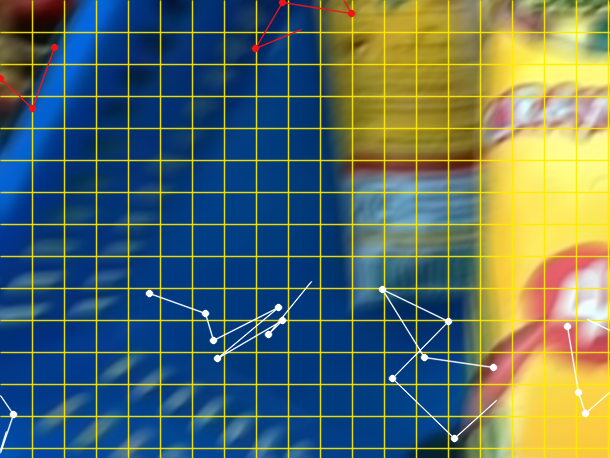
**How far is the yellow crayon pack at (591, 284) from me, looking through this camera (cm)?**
approximately 8.7 cm

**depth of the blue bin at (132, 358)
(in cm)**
approximately 19.0 cm

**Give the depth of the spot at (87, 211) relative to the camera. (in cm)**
approximately 16.3 cm

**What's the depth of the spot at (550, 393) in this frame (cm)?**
approximately 8.3 cm

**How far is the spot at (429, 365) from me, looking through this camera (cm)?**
approximately 18.9 cm

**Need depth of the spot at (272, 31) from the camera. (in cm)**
approximately 18.9 cm

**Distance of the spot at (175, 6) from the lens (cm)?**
approximately 15.4 cm

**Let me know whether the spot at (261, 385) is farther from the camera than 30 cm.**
no

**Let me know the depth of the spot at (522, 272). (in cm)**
approximately 9.0 cm

